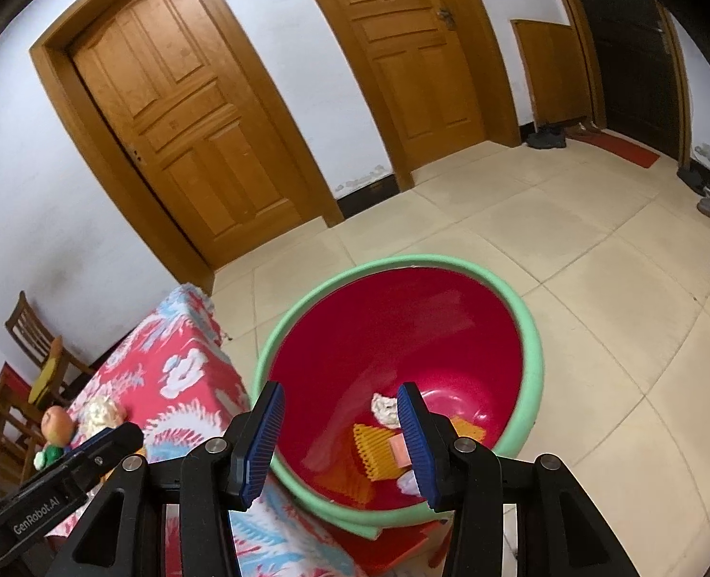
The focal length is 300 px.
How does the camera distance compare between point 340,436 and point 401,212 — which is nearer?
point 340,436

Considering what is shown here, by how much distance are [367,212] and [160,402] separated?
143.1 centimetres

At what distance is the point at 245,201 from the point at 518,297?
166.8 centimetres

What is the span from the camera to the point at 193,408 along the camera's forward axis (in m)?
0.223

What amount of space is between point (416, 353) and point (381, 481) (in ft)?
0.589

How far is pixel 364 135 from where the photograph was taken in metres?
1.355

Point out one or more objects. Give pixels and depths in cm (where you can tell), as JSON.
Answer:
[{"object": "red basin", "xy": [398, 339], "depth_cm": 36.3}, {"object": "small orange box", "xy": [399, 452]}, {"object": "crumpled white tissue", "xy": [384, 409], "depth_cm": 40.3}]

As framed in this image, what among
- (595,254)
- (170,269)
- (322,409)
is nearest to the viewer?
(322,409)

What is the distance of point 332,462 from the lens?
11.43 inches

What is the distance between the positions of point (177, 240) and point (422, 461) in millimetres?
1809

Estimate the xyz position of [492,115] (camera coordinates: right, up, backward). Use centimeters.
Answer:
(92.1, 117.2, -158.2)

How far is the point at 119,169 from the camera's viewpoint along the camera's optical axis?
1.094 meters

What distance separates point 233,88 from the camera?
1.180 meters

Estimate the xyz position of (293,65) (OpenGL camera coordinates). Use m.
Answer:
(-0.262, 1.031, -1.047)

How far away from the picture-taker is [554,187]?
1.166m

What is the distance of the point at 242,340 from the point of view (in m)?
1.192

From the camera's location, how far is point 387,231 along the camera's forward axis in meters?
1.356

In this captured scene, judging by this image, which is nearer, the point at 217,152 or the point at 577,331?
the point at 577,331
